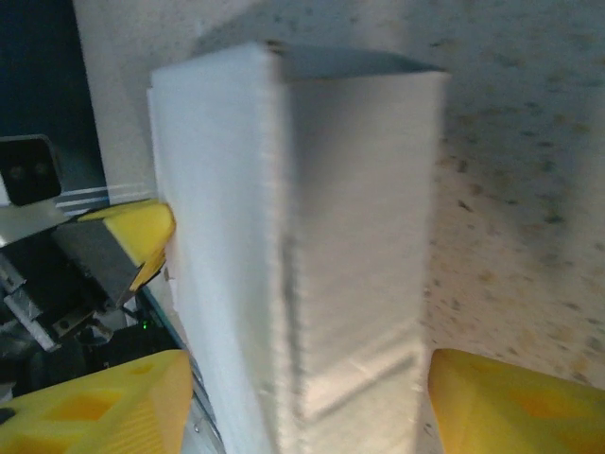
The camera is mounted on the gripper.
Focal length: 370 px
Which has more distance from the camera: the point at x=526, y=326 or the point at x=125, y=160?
the point at x=125, y=160
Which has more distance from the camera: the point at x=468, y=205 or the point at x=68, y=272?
the point at x=68, y=272
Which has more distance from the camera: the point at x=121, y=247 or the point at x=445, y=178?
the point at x=121, y=247
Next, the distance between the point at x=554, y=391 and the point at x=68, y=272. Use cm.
roughly 25.9 cm
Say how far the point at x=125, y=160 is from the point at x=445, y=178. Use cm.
roughly 43.7 cm
